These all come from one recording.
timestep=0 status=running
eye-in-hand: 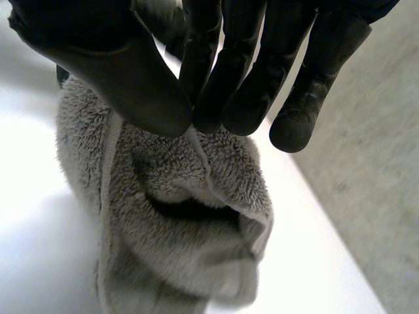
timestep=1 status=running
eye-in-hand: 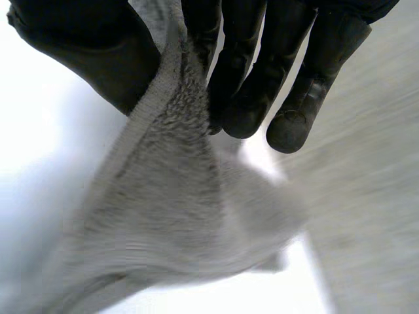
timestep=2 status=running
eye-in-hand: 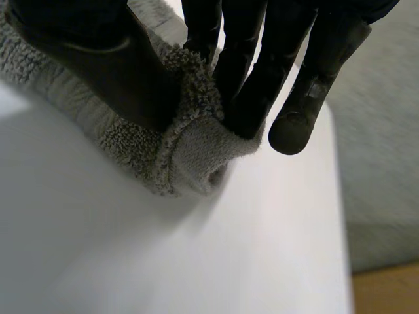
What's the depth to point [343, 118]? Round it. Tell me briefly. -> Point [343, 118] sits about 63cm away.
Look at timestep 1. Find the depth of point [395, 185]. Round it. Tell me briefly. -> Looks like 48cm.
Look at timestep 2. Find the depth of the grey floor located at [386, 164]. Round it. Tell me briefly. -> Estimated at 65cm.
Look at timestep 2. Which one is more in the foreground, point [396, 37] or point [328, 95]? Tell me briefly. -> Looks like point [396, 37].
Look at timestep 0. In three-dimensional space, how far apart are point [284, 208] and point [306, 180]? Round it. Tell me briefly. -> My estimate is 21cm.
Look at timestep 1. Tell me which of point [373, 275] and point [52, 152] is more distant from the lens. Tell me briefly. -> It would be point [373, 275].
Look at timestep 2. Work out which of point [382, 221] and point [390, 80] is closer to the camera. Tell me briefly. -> I'd say point [390, 80].
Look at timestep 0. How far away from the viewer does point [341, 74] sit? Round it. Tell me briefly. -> Approximately 66cm.
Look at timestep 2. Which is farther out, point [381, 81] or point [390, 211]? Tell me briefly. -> My answer is point [390, 211].
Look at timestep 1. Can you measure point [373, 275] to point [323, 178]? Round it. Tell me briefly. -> The distance is about 20cm.
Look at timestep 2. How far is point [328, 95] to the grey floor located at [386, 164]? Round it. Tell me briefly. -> roughly 24cm
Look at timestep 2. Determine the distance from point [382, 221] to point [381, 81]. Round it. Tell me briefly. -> I get 42cm.
